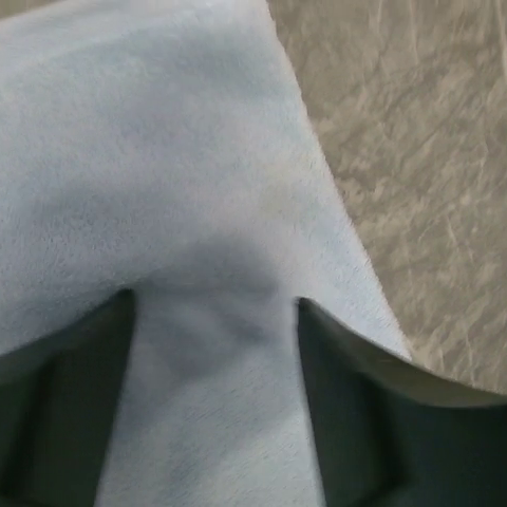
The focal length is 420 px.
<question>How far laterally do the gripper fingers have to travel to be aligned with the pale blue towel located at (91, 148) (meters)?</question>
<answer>0.044 to the left</answer>
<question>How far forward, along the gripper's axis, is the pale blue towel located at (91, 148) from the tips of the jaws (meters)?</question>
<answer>0.040</answer>
